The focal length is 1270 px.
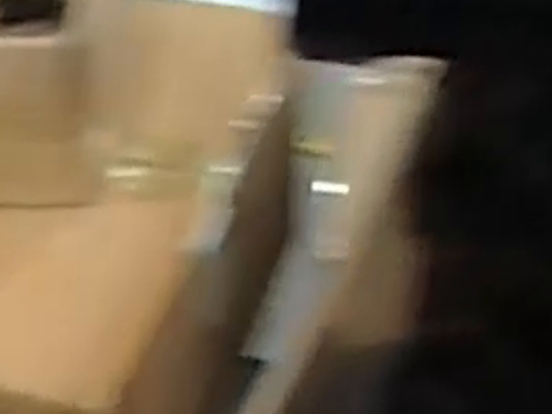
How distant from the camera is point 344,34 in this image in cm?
75.0

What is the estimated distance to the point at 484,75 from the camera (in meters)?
0.745

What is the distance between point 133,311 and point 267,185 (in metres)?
0.153

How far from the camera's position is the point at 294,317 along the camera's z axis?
74.3cm

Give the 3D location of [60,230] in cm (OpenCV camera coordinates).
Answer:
(-17.5, 1.9, 102.6)

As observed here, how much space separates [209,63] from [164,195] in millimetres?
115

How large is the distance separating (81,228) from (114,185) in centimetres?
4.5

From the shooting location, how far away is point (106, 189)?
103.7 cm

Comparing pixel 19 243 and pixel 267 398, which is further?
pixel 19 243

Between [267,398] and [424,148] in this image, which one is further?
[424,148]

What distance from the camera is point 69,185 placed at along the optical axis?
3.382 ft

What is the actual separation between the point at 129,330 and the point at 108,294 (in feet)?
0.117

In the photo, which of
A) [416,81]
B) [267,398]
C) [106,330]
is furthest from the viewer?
[106,330]

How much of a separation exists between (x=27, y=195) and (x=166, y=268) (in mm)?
131

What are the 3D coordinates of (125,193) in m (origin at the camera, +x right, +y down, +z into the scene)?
(-0.123, -0.011, 1.036)

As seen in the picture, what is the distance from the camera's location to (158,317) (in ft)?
3.252

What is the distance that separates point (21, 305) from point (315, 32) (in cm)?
37.9

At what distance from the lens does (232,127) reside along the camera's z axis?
3.463 feet

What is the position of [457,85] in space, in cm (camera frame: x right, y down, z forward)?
(10.5, -7.0, 75.3)

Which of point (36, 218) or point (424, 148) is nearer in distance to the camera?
point (424, 148)

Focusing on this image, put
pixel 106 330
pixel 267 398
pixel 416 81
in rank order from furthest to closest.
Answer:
1. pixel 106 330
2. pixel 416 81
3. pixel 267 398

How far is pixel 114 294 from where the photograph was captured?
1.001 meters

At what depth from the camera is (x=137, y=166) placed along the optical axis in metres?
1.039
